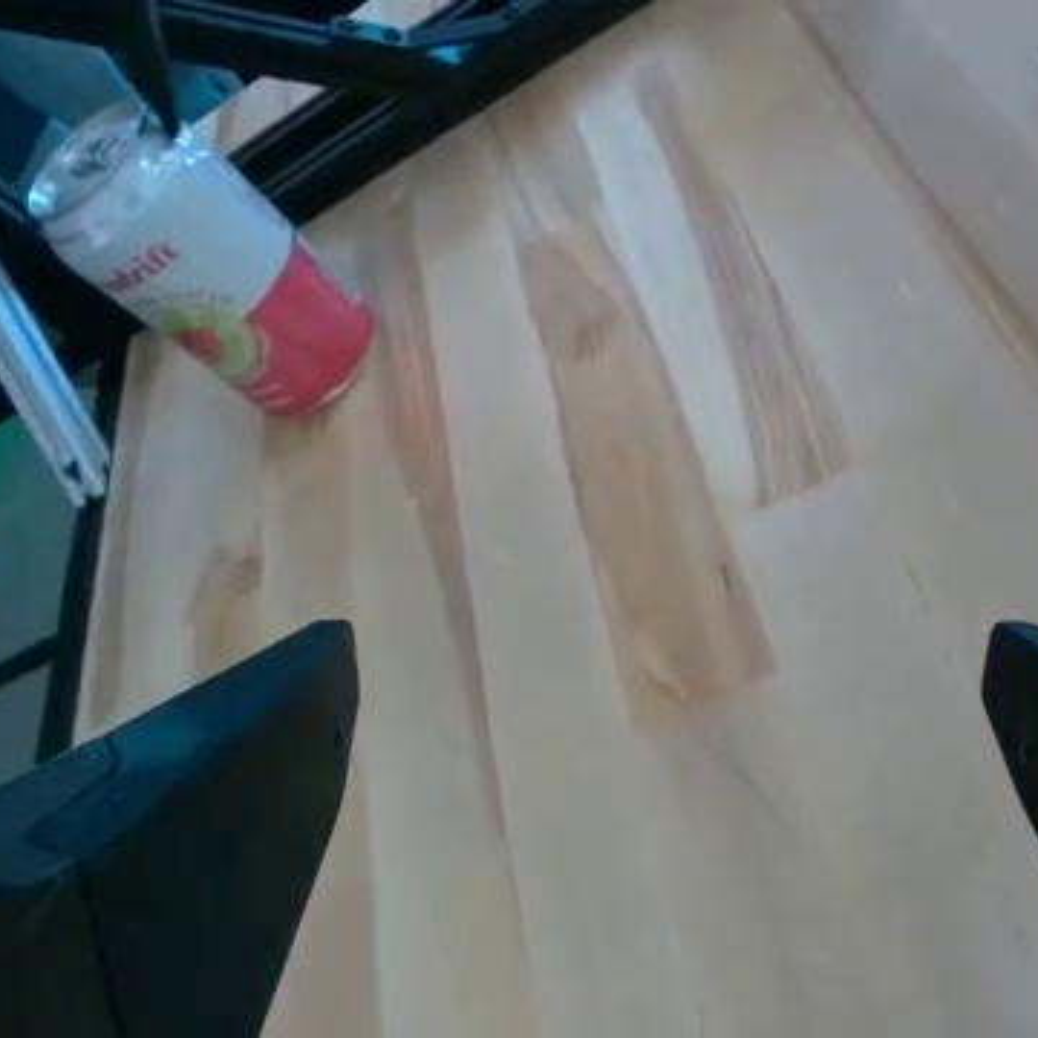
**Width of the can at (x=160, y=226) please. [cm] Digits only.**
6.2

